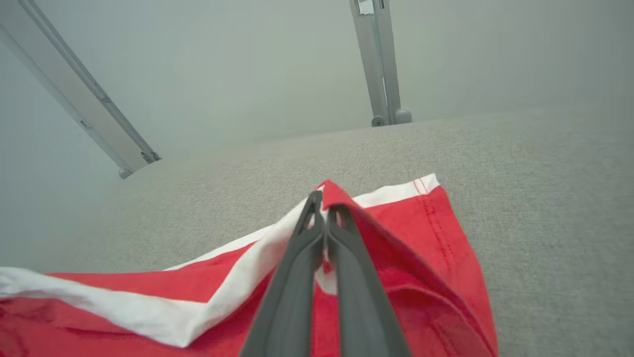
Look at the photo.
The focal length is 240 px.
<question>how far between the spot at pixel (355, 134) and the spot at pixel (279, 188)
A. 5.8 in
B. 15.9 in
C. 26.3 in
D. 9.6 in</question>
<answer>A</answer>
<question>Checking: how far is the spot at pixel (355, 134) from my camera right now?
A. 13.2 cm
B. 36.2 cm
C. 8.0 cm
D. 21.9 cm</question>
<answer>B</answer>
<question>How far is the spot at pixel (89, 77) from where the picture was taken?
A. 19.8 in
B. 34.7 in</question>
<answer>B</answer>
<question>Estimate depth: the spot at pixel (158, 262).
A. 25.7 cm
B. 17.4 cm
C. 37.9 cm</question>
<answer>A</answer>
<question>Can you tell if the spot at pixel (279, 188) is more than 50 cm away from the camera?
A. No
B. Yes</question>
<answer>A</answer>
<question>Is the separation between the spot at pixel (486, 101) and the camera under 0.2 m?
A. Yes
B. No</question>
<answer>B</answer>
